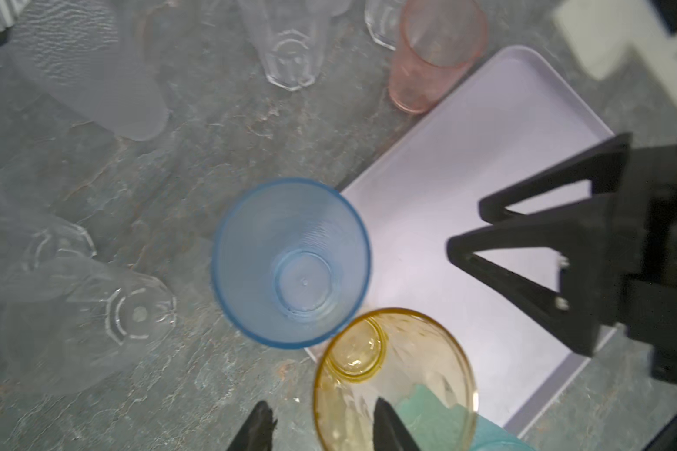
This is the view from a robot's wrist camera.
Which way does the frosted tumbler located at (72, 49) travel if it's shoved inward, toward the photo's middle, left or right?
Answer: Right
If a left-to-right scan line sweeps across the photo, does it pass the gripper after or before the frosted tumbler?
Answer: After
